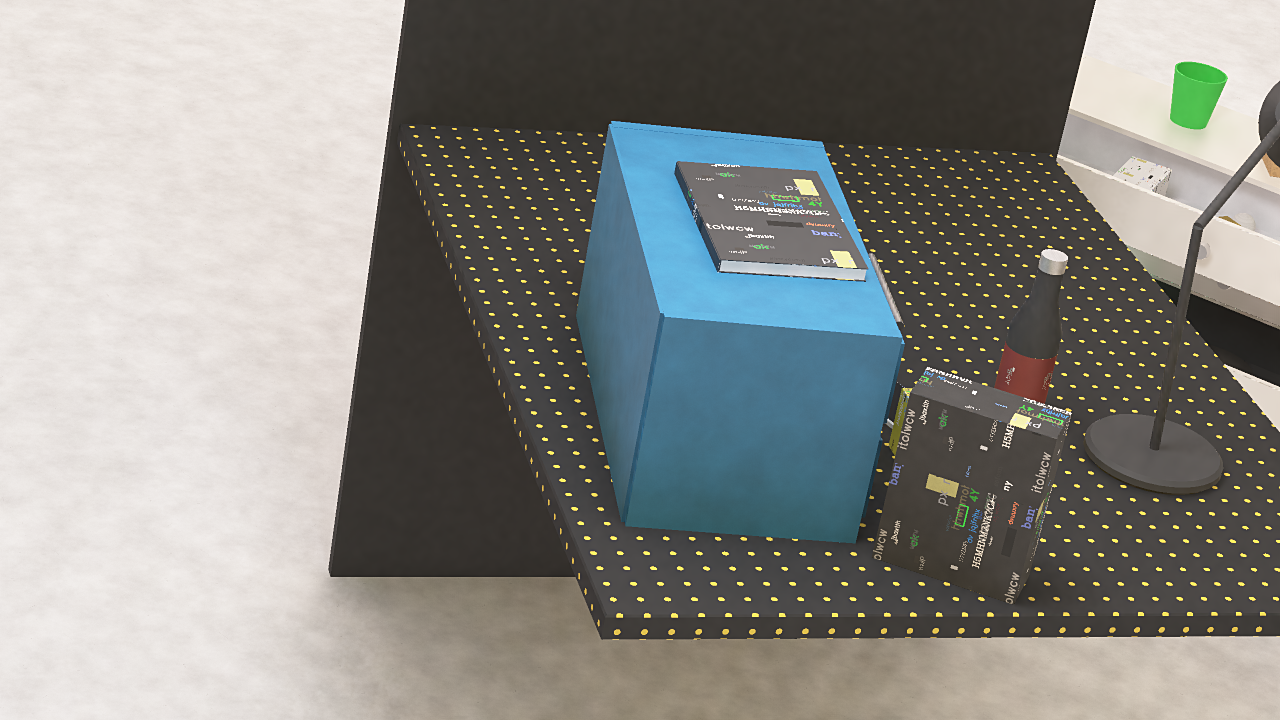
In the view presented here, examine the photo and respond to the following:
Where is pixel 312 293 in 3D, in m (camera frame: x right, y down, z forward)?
(-0.544, -0.111, 5.064)

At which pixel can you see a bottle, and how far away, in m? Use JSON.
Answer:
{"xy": [1035, 334], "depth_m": 3.413}

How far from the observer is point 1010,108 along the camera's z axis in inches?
165.67

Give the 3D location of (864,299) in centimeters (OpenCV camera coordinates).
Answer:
(23.4, -6.3, 317.9)

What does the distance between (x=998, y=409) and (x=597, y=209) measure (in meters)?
0.611

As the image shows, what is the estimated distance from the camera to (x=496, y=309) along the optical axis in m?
3.569

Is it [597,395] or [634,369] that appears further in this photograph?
[597,395]

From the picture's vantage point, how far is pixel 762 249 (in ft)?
10.529

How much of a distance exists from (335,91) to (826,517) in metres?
2.794

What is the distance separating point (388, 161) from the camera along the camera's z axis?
4.013m

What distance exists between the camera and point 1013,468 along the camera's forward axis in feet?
10.197

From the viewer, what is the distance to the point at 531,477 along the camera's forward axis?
431.5 centimetres

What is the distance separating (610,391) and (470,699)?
914mm

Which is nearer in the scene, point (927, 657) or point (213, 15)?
point (927, 657)

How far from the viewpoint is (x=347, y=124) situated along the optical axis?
568.2 centimetres

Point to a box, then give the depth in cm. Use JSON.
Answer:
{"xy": [970, 484], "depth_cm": 313.3}

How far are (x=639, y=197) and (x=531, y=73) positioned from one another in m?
0.732

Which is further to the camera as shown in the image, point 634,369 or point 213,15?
point 213,15

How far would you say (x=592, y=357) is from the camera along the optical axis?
3451 mm
